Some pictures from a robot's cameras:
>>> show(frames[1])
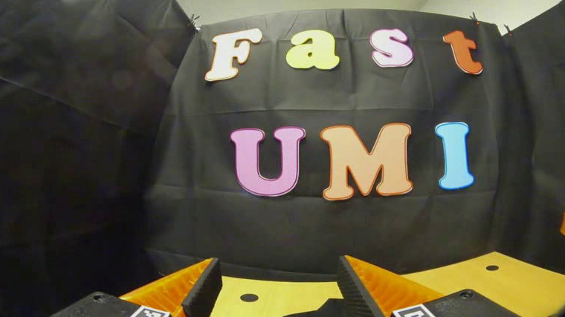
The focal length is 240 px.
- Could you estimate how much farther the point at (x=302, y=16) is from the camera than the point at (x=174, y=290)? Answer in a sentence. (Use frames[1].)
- Relative to the camera, the point at (x=302, y=16) is deeper than the point at (x=174, y=290) by 34.1 inches.
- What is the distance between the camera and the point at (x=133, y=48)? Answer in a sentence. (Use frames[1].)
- Measured from the camera, the point at (x=133, y=48) is 24.2 inches away.
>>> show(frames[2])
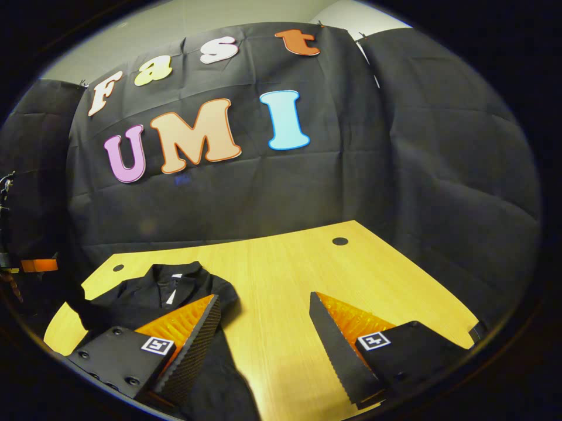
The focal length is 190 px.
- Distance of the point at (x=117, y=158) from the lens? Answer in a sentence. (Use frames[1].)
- The z-distance from the camera to the point at (x=117, y=158) is 25.9 inches.
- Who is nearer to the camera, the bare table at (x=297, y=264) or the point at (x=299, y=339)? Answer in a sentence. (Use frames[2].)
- Comparing the bare table at (x=297, y=264) with the point at (x=299, y=339), the nearer to the camera is the point at (x=299, y=339).
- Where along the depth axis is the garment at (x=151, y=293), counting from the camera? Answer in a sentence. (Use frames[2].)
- The estimated depth of the garment at (x=151, y=293) from the camera is 15.3 inches.
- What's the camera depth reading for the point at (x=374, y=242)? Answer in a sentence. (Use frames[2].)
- The point at (x=374, y=242) has a depth from the camera of 22.3 inches.
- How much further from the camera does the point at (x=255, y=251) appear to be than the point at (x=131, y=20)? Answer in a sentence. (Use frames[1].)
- The point at (x=255, y=251) is farther from the camera than the point at (x=131, y=20) by 11.2 inches.
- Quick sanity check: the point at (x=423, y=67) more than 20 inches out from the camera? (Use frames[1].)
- Yes
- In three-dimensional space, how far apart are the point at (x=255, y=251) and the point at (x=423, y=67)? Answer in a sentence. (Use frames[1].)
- Taking depth into account, the point at (x=255, y=251) and the point at (x=423, y=67) are 42.3 inches apart.
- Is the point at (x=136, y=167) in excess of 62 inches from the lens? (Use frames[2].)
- No
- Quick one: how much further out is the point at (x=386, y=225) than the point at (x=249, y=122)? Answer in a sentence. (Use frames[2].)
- The point at (x=386, y=225) sits deeper in the scene than the point at (x=249, y=122), by 5.6 inches.
